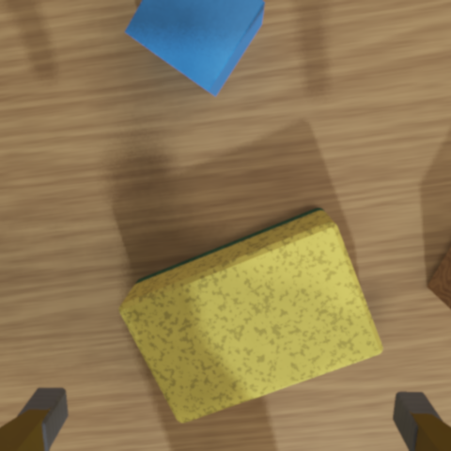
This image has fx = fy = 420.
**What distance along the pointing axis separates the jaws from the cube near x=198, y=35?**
The cube near x=198, y=35 is 0.046 meters ahead.

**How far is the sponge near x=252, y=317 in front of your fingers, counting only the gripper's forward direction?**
0.049 meters in the pointing direction.

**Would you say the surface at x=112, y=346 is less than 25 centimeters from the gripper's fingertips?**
yes

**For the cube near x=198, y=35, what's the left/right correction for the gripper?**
0.012 meters to the left or so.

